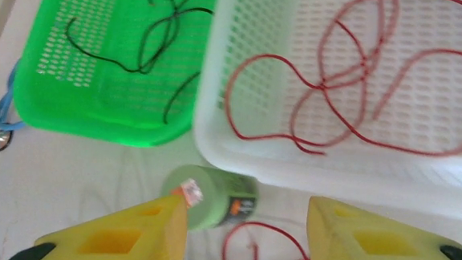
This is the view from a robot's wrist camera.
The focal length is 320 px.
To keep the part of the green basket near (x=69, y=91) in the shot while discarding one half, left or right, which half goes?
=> right
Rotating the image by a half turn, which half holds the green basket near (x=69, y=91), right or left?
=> right
